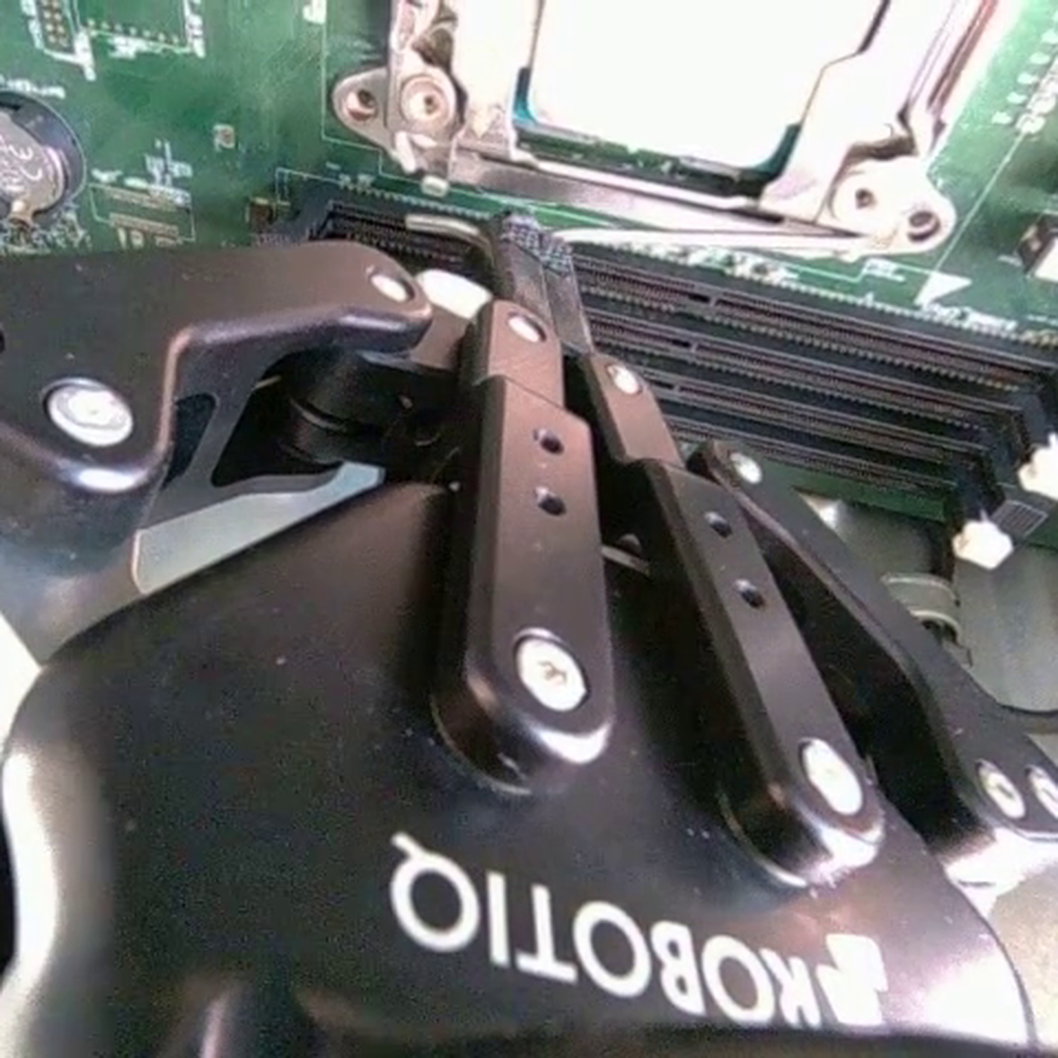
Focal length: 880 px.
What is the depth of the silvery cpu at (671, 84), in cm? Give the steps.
Real size ≈ 4.0 cm
Edge pixels: (527, 84), (814, 84)
Size in pixels = 814 - 527 = 287 px
Depth = focal length × real size / size in pixels = 880 × 4.0 / 287 = 12.3 cm
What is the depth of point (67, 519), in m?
0.066
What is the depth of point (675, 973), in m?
0.054
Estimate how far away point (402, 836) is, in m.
0.054
